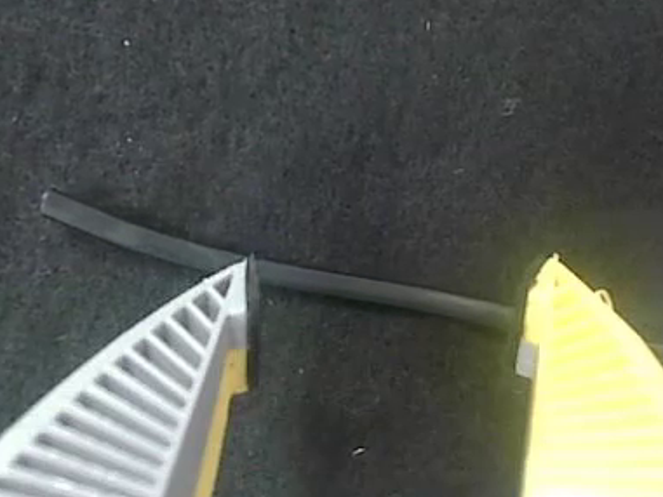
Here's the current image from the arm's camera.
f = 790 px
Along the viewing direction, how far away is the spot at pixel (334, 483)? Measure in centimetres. around 15.5 cm
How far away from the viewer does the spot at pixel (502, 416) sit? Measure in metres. around 0.158 m
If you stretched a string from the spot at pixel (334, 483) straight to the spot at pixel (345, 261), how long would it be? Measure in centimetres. around 4.2 cm
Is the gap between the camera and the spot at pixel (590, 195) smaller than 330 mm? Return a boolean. true
